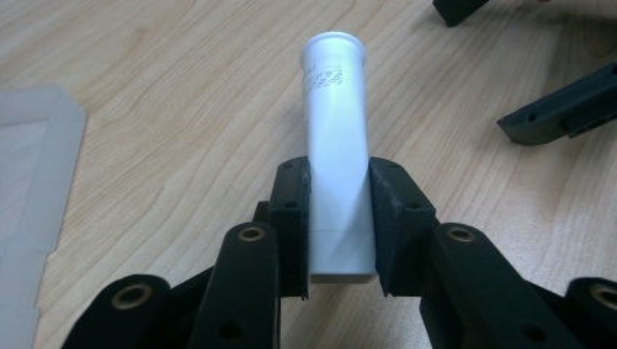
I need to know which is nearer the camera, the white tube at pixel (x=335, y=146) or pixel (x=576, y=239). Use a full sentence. Of the white tube at pixel (x=335, y=146) and pixel (x=576, y=239), the shallower in depth is the white tube at pixel (x=335, y=146).
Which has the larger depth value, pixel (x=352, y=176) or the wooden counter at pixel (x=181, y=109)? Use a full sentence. Looking at pixel (x=352, y=176) and the wooden counter at pixel (x=181, y=109), the one further back is the wooden counter at pixel (x=181, y=109).
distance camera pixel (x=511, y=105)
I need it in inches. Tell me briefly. The camera is separated from pixel (x=511, y=105) by 5.9 in.
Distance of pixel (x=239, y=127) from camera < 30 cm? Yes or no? yes
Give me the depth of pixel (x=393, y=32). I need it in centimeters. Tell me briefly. Measured from the camera, pixel (x=393, y=32) is 17.9 cm away.
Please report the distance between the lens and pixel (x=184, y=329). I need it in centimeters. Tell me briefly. Measured from the camera, pixel (x=184, y=329) is 6.3 cm away.
